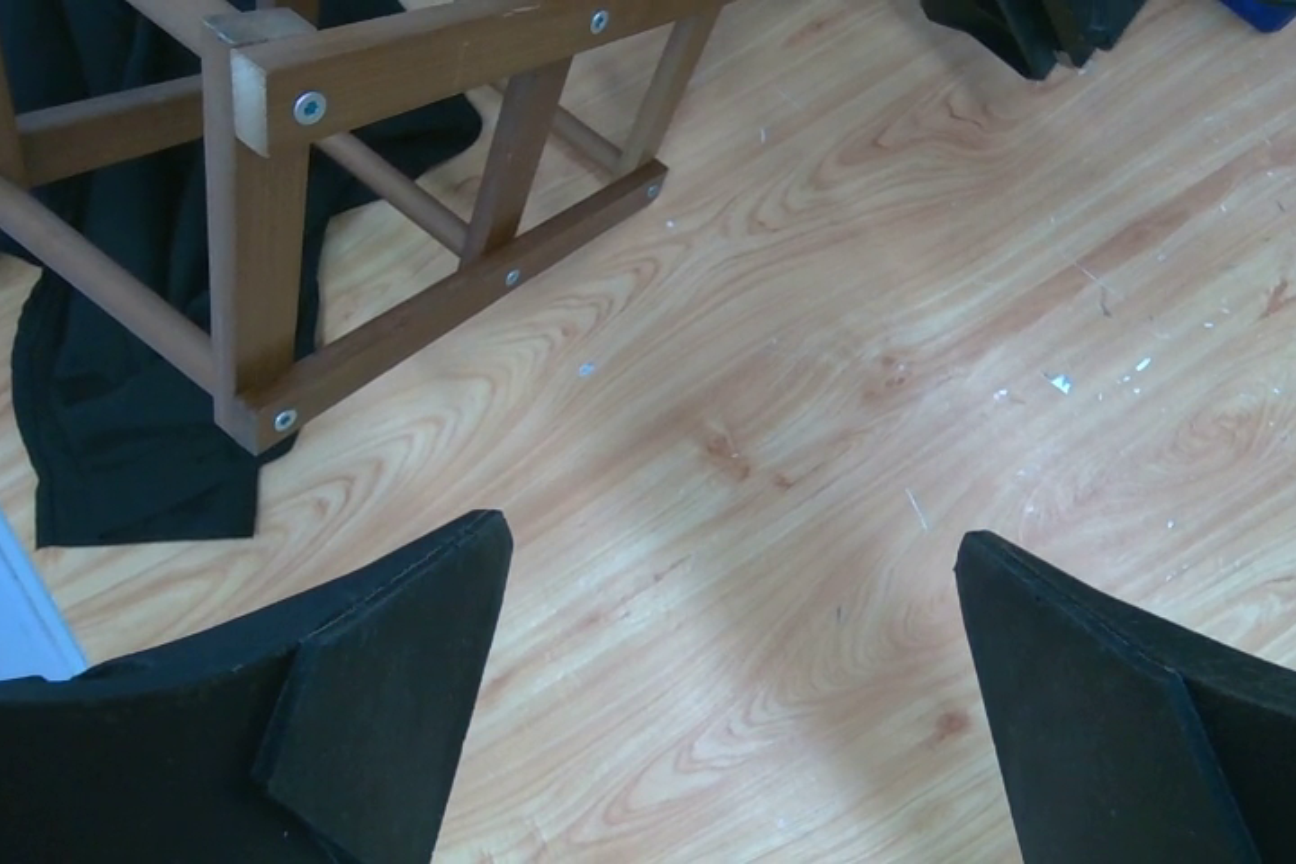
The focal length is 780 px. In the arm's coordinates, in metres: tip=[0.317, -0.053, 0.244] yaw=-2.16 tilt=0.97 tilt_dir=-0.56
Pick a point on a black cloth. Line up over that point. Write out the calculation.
Black cloth: at (144, 476)
Spot straight below the gripper: (754, 522)
Gap right in the image ≈ -0.294 m
Gap up in the image ≈ 0.017 m
Image right, in the arm's axes = (cos(yaw), sin(yaw)) = (cos(-2.16), sin(-2.16)) = (-0.556, -0.831)
Image up, in the arm's axes = (-sin(yaw), cos(yaw)) = (0.831, -0.556)
Move = gap right · image right + gap up · image up = -0.294 · (-0.556, -0.831) + 0.017 · (0.831, -0.556) = (0.178, 0.235) m
Goal = tip + move = (0.317, -0.053) + (0.178, 0.235) = (0.495, 0.182) m
Distance to move = √(0.178² + 0.235²) = 0.295 m
Lined up to begin with (within 0.02 m)? 0.295 ≥ 0.02, so no
